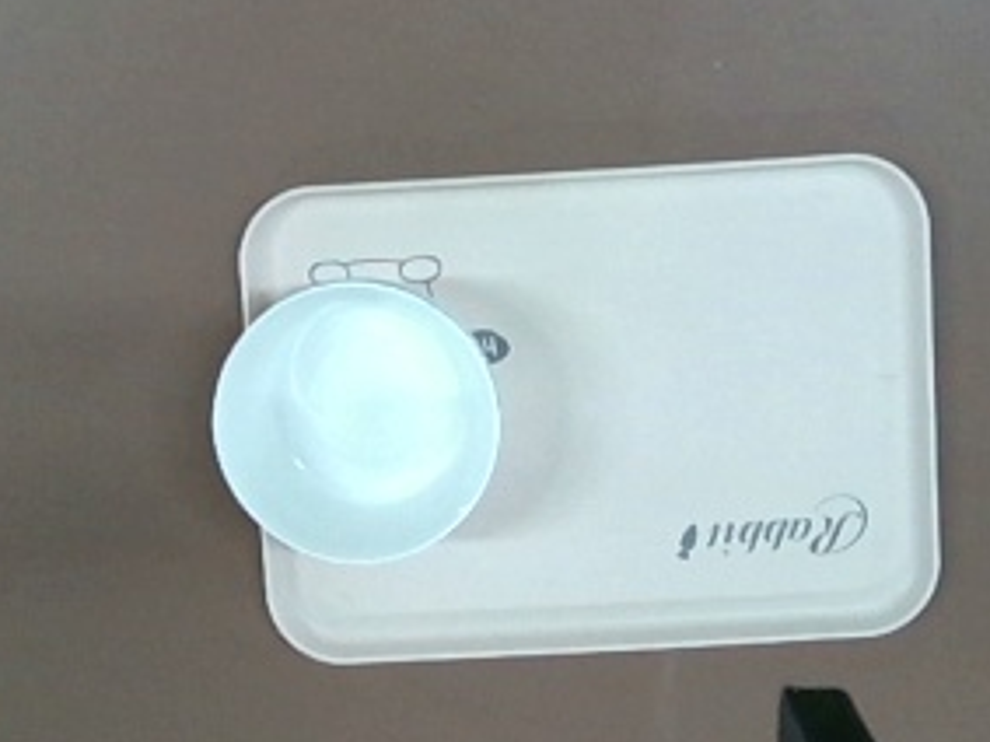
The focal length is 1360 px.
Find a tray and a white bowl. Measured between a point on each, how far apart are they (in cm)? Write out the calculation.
Tray: at (704, 337), depth ≈ 61.0 cm
White bowl: at (355, 418), depth ≈ 60.4 cm
Gap across the image ≈ 16.1 cm
Depth gap = 61.0 - 60.4 = 0.6 cm
Distance = sqrt(gap across the image^2 + depth gap^2) = sqrt(16.1^2 + 0.6^2) = 16.1 cm
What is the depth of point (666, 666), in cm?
62.6
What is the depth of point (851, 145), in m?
0.603
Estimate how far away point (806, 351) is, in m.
0.610
